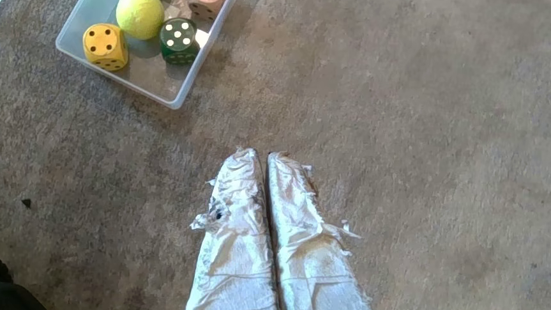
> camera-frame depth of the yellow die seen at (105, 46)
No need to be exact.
approximately 0.56 m
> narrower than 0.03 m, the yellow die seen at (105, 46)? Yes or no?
no
